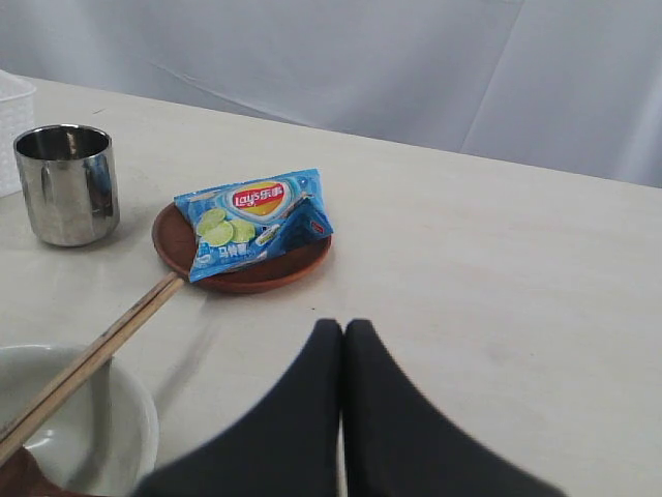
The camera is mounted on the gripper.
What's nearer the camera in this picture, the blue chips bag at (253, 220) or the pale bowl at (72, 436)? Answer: the pale bowl
